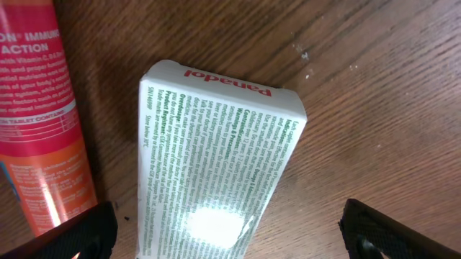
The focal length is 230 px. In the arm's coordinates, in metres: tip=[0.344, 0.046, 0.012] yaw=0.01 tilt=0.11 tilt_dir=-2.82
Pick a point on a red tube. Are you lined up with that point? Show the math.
Red tube: at (43, 123)
Going straight down, the gripper lands at: (229, 212)
Error right in the picture ≈ -0.064 m
Error up in the picture ≈ 0.039 m
Picture right, in the arm's axes = (cos(yaw), sin(yaw)) = (cos(0.01), sin(0.01)) = (1.000, 0.010)
Picture up, in the arm's axes = (-sin(yaw), cos(yaw)) = (-0.010, 1.000)
Move = error right * picture right + error up * picture up = -0.064 * (1.000, 0.010) + 0.039 * (-0.010, 1.000) = (-0.064, 0.038) m
Goal = tip + move = (0.344, 0.046) + (-0.064, 0.038) = (0.280, 0.084) m
Distance to move = sqrt((-0.064)^2 + 0.038^2) = 0.074 m
Lined up (within 0.02 m)? 0.074 >= 0.02, so no
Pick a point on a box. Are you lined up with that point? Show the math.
Box: at (215, 188)
Going straight down, the gripper lands at: (229, 212)
Error right in the picture ≈ -0.005 m
Error up in the picture ≈ 0.017 m
Picture right, in the arm's axes = (cos(yaw), sin(yaw)) = (cos(0.01), sin(0.01)) = (1.000, 0.010)
Picture up, in the arm's axes = (-sin(yaw), cos(yaw)) = (-0.010, 1.000)
Move = error right * picture right + error up * picture up = -0.005 * (1.000, 0.010) + 0.017 * (-0.010, 1.000) = (-0.005, 0.017) m
Goal = tip + move = (0.344, 0.046) + (-0.005, 0.017) = (0.339, 0.063) m
Distance to move = sqrt((-0.005)^2 + 0.017^2) = 0.018 m
Lined up (within 0.02 m)? 0.018 < 0.02, so yes
